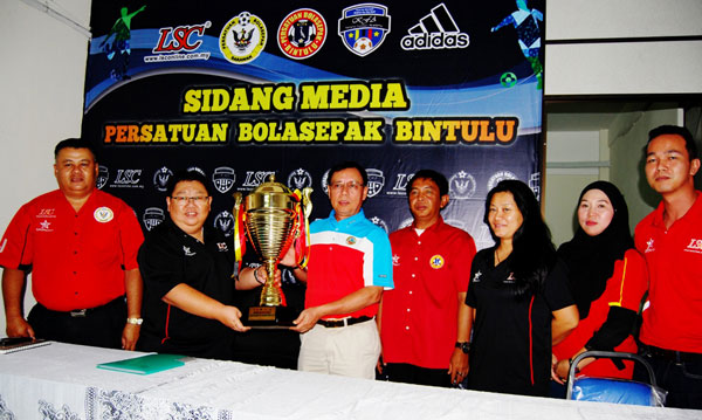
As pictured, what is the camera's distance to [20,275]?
2465mm

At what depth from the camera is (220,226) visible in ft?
11.5

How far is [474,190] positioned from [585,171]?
5.39m

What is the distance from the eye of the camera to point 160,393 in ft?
3.87

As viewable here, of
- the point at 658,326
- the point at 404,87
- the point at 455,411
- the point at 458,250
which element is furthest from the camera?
the point at 404,87

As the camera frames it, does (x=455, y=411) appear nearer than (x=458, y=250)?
Yes

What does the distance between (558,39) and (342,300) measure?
2.56 m

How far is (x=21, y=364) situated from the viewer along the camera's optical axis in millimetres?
1378

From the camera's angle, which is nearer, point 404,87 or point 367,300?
point 367,300

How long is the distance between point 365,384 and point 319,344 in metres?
0.88

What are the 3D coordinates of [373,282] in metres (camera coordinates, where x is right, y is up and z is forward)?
(0.12, -0.39, 2.21)

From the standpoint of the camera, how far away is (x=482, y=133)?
310 cm

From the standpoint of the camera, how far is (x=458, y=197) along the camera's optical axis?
3.13 meters

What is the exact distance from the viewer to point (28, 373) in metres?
1.29

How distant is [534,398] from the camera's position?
1239 millimetres

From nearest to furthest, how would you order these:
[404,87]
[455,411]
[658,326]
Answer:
1. [455,411]
2. [658,326]
3. [404,87]

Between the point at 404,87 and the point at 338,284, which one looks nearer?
the point at 338,284

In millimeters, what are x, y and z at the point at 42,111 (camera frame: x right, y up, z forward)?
(-2703, 862, 3559)

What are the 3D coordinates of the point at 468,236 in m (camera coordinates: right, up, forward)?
(0.77, -0.18, 2.65)

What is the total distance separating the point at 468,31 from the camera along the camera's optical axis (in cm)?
316

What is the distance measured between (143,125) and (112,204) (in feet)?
4.76

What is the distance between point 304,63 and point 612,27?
7.74 feet

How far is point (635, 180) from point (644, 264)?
4011 millimetres
